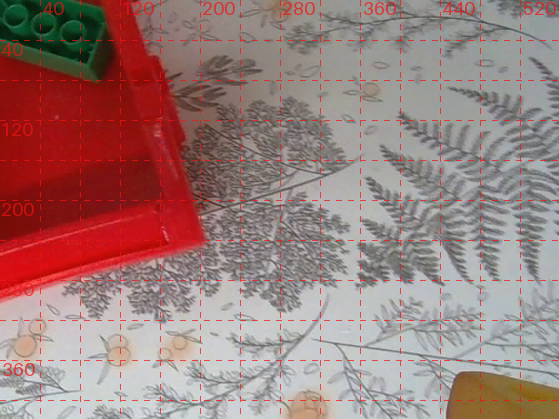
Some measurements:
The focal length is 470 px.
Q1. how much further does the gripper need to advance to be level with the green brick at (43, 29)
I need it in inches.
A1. About 7.3 inches

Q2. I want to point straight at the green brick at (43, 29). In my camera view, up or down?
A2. Up

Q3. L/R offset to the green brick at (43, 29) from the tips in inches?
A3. Left 3.4 inches

